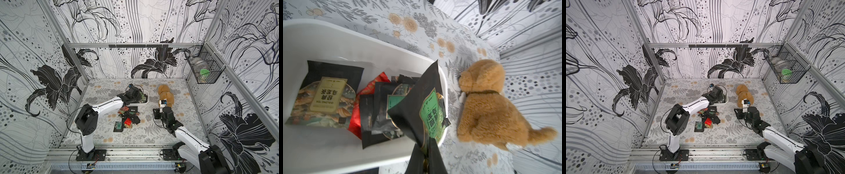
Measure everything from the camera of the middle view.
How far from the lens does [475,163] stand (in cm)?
31.0

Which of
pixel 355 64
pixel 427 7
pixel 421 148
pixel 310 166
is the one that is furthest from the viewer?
pixel 427 7

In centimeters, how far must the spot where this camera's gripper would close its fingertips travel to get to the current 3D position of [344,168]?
9.6

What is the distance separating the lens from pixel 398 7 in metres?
0.26

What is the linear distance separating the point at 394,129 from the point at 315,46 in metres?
0.16

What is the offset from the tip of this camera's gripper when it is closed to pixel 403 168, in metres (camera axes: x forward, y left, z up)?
(0.108, 0.042, -0.106)

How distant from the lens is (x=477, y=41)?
449 millimetres

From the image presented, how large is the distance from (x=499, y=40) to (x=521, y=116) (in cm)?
41.0

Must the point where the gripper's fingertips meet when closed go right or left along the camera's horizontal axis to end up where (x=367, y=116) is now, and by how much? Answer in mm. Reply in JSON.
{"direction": "left", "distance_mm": 91}

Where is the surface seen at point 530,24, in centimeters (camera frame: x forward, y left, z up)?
(39.6, -43.2, 24.3)

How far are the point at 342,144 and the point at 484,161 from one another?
1.353 feet

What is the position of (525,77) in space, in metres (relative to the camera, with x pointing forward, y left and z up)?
(0.498, -0.513, 0.047)

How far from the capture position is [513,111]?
225 millimetres

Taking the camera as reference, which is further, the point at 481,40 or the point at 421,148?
the point at 481,40

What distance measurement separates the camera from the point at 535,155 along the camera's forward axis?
426 mm

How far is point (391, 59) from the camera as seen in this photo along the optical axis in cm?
19.0

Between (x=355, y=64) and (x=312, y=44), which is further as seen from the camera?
(x=355, y=64)

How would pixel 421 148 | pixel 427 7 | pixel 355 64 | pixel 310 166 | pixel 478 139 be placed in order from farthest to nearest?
pixel 427 7, pixel 478 139, pixel 355 64, pixel 310 166, pixel 421 148

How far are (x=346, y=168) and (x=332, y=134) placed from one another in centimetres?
7.7

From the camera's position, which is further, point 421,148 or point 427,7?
point 427,7

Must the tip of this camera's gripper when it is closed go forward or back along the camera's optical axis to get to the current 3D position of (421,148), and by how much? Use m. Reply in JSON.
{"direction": "back", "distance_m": 0.022}

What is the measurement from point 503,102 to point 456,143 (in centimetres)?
16.1

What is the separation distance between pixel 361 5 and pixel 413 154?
283mm

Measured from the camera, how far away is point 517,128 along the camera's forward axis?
0.20 metres

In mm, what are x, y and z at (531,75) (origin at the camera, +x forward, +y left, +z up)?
(479, -525, 57)

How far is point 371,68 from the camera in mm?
198

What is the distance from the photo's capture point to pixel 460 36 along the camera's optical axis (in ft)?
1.26
